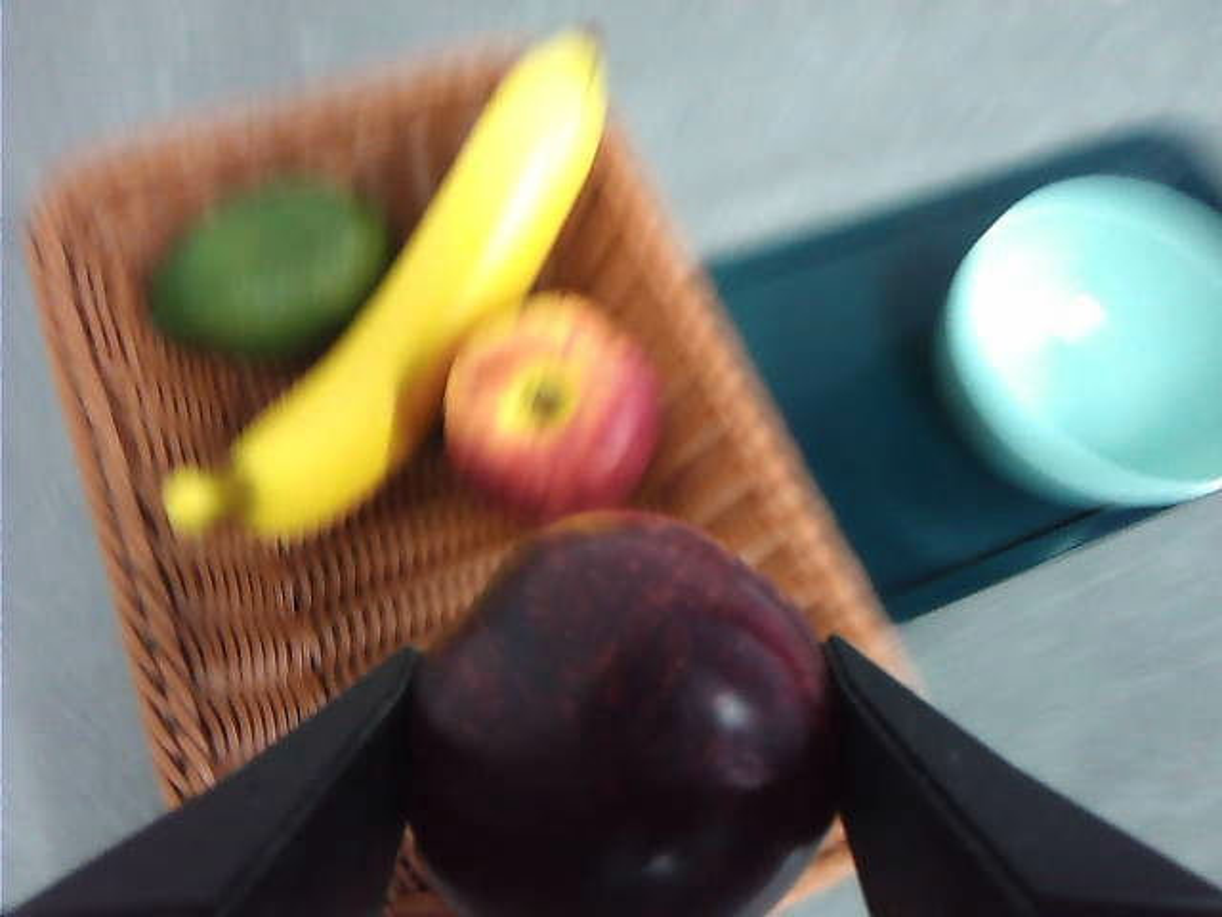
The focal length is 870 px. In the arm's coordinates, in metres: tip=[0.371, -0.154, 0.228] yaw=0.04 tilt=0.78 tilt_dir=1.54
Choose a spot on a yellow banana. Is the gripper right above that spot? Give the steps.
Yellow banana: pixel (413, 327)
Where the gripper would land: (632, 668)
Offset right in the picture ≈ -0.063 m
Offset up in the picture ≈ 0.135 m
Picture right, in the arm's axes = (cos(yaw), sin(yaw)) = (cos(0.04), sin(0.04)) = (0.999, 0.040)
Picture up, in the arm's axes = (-sin(yaw), cos(yaw)) = (-0.040, 0.999)
Move = offset right × picture right + offset up × picture up = -0.063 × (0.999, 0.040) + 0.135 × (-0.040, 0.999) = (-0.068, 0.132) m
New position = tip + move = (0.371, -0.154) + (-0.068, 0.132) = (0.303, -0.022) m
Length of the move = √((-0.068)² + 0.132²) = 0.148 m
Lined up (within 0.02 m)? 0.148 ≥ 0.02, so no
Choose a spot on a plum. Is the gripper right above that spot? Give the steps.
Plum: pixel (621, 719)
Where the gripper would land: (632, 668)
Offset right in the picture ≈ -0.003 m
Offset up in the picture ≈ -0.010 m
Picture right, in the arm's axes = (cos(yaw), sin(yaw)) = (cos(0.04), sin(0.04)) = (0.999, 0.040)
Picture up, in the arm's axes = (-sin(yaw), cos(yaw)) = (-0.040, 0.999)
Move = offset right × picture right + offset up × picture up = -0.003 × (0.999, 0.040) + (-0.010) × (-0.040, 0.999) = (-0.003, -0.010) m
New position = tip + move = (0.371, -0.154) + (-0.003, -0.010) = (0.368, -0.164) m
Length of the move = √((-0.003)² + (-0.010)²) = 0.010 m
Lined up (within 0.02 m)? 0.010 < 0.02, so yes
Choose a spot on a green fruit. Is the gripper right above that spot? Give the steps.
Green fruit: pixel (268, 268)
Where the gripper would land: (632, 668)
Offset right in the picture ≈ -0.110 m
Offset up in the picture ≈ 0.152 m
Picture right, in the arm's axes = (cos(yaw), sin(yaw)) = (cos(0.04), sin(0.04)) = (0.999, 0.040)
Picture up, in the arm's axes = (-sin(yaw), cos(yaw)) = (-0.040, 0.999)
Move = offset right × picture right + offset up × picture up = -0.110 × (0.999, 0.040) + 0.152 × (-0.040, 0.999) = (-0.116, 0.147) m
New position = tip + move = (0.371, -0.154) + (-0.116, 0.147) = (0.255, -0.007) m
Length of the move = √((-0.116)² + 0.147²) = 0.187 m
Lined up (within 0.02 m)? 0.187 ≥ 0.02, so no
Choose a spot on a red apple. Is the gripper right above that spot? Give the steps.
Red apple: pixel (554, 402)
Where the gripper would land: (632, 668)
Offset right in the picture ≈ -0.015 m
Offset up in the picture ≈ 0.100 m
Picture right, in the arm's axes = (cos(yaw), sin(yaw)) = (cos(0.04), sin(0.04)) = (0.999, 0.040)
Picture up, in the arm's axes = (-sin(yaw), cos(yaw)) = (-0.040, 0.999)
Move = offset right × picture right + offset up × picture up = -0.015 × (0.999, 0.040) + 0.100 × (-0.040, 0.999) = (-0.019, 0.099) m
New position = tip + move = (0.371, -0.154) + (-0.019, 0.099) = (0.352, -0.055) m
Length of the move = √((-0.019)² + 0.099²) = 0.101 m
Lined up (within 0.02 m)? 0.101 ≥ 0.02, so no
